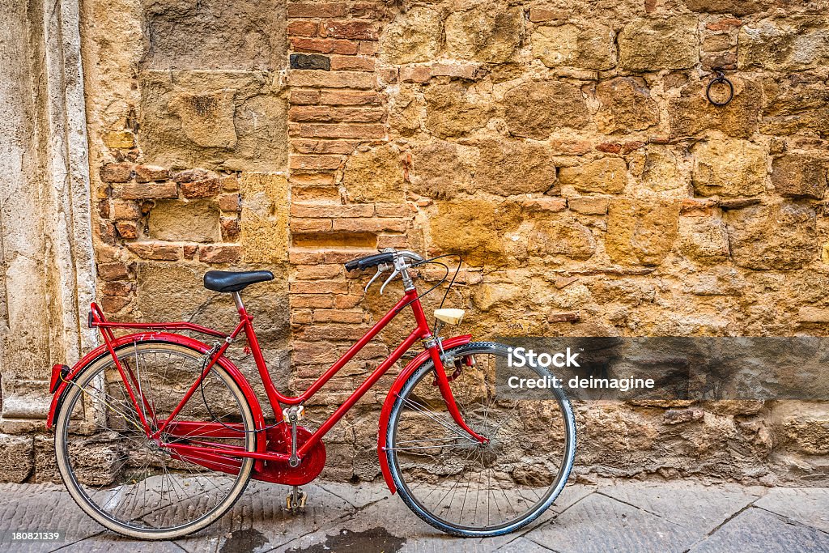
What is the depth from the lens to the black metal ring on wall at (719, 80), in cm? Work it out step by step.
Edge pixels: (719, 67), (719, 107)
Physical size across the view ≈ 18.9 cm
Size in the image = 107 - 67 = 40 px
Focal length ≈ 640 px
Distance from the camera = focal length × physical size / size in the image = 640 × 18.9 / 40 = 302.4 cm
